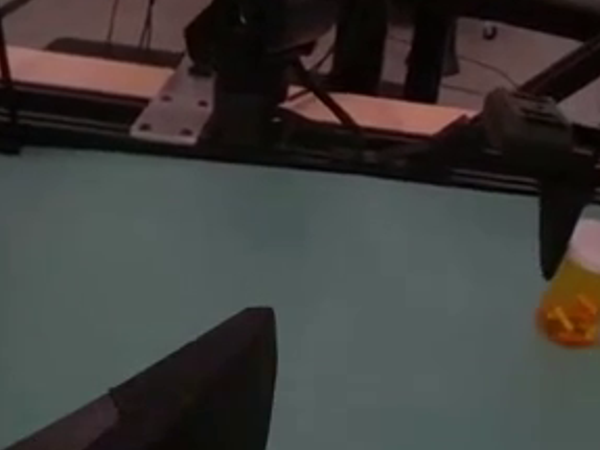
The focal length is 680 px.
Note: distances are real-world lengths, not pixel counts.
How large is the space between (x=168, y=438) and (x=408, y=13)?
93.9cm

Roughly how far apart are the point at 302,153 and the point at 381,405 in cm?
23.6

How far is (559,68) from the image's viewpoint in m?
0.458

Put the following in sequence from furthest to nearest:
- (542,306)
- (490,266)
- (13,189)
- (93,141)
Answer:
(93,141) → (13,189) → (490,266) → (542,306)

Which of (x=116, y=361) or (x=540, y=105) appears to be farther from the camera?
(x=116, y=361)

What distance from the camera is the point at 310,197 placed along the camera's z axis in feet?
1.632

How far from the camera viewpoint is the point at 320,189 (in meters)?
0.509

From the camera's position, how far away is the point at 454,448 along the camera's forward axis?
324 mm

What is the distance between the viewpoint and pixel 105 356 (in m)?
0.364

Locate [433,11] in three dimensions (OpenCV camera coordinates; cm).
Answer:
(18.6, -29.6, 92.1)

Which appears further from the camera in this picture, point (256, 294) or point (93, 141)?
point (93, 141)

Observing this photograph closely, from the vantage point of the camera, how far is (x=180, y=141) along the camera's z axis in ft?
1.709

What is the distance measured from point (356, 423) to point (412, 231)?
175mm

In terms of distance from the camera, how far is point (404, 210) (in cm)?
49.2

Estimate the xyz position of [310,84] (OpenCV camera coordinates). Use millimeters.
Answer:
(10, -112, 546)

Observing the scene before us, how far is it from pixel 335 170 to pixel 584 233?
211mm

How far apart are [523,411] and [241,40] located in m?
0.300

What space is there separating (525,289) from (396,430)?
0.150 meters

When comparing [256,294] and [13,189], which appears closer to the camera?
[256,294]

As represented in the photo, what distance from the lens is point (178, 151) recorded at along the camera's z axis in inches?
20.68

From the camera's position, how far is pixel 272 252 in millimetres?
444

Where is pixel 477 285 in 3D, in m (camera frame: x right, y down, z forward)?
(0.115, 0.039, 0.427)

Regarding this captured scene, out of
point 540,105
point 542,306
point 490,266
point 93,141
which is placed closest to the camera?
point 540,105
